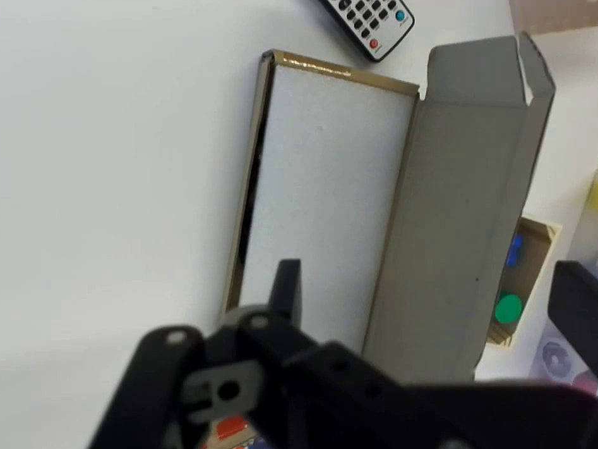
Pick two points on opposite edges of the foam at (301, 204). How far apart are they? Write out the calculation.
True size ≈ 12.0 cm
Opposite edges: (255, 195), (387, 223)
Apparent size = √((387 - 255)² + (223 - 195)²) = 135 px
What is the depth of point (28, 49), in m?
0.312
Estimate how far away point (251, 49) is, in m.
0.359
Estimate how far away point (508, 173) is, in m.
0.296
